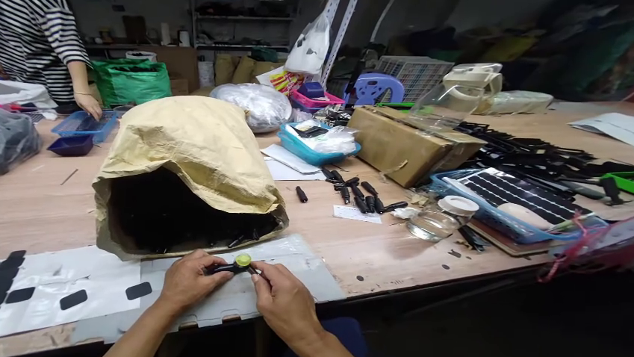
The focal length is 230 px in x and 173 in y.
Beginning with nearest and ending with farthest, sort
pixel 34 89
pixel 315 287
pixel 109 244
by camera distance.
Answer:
pixel 109 244 < pixel 315 287 < pixel 34 89

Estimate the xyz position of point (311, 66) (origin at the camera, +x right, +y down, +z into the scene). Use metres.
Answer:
(-0.037, -0.700, 1.210)

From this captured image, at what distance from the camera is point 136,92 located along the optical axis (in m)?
0.918

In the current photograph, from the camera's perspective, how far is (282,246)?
49.0cm

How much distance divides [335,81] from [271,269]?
4248mm

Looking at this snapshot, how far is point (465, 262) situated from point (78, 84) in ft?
4.527

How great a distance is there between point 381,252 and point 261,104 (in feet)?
2.477

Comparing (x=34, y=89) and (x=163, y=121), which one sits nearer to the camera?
(x=163, y=121)

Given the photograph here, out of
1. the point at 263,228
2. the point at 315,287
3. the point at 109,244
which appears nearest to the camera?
the point at 109,244

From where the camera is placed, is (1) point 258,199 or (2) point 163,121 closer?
(2) point 163,121

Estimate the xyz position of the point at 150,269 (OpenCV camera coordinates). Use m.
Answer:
(-0.290, 0.224, 0.342)

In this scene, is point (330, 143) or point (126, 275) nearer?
point (126, 275)

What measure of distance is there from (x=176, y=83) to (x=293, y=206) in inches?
119.96

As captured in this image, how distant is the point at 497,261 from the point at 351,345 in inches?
14.95

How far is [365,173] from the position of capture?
2.800ft

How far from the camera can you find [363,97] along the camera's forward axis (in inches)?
73.10

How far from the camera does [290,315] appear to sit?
0.287 meters

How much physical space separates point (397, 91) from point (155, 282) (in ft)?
6.555

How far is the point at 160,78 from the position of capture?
98.9cm

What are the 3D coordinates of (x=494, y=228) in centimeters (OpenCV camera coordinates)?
(37.2, 15.4, 70.7)

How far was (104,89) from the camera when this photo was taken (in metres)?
0.894

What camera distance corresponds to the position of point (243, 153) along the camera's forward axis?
0.488 m

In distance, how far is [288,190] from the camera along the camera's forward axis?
2.222ft
